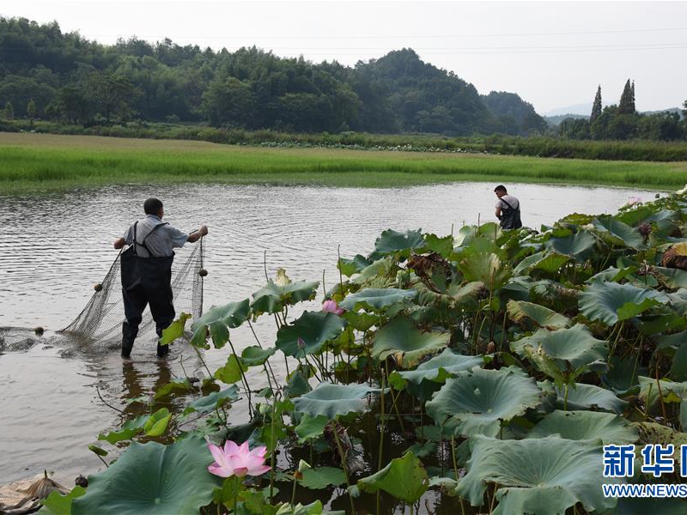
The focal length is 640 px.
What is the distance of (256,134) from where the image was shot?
6226cm

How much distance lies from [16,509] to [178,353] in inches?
113

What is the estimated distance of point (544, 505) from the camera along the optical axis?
1.76 meters

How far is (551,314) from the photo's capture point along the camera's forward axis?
3.45 m

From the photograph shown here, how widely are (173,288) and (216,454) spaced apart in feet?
15.9

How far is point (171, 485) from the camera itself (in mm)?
2091

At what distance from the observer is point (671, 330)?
3.55m

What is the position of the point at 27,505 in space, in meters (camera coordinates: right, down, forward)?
(-1.59, 1.25, 3.24)

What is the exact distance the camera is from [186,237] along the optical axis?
19.3 ft

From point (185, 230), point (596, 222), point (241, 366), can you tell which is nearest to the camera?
point (241, 366)

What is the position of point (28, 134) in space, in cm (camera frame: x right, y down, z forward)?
(-2560, -1003, 5238)

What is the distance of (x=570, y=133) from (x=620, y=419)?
8341 cm

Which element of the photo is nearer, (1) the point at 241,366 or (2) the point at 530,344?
(2) the point at 530,344

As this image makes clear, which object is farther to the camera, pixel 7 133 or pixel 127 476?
pixel 7 133

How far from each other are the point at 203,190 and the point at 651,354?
1800 cm

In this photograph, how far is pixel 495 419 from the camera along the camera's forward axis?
7.90ft

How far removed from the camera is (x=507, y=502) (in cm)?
183

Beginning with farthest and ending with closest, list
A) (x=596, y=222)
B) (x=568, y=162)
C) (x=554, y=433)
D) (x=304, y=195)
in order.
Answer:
(x=568, y=162), (x=304, y=195), (x=596, y=222), (x=554, y=433)

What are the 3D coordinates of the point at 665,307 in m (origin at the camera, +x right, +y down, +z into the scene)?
(1.66, 0.26, 3.28)

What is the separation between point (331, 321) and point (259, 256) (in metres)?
7.32

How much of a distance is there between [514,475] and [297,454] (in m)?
2.02

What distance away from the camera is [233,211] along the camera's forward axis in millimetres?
16082

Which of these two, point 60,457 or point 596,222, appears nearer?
point 60,457
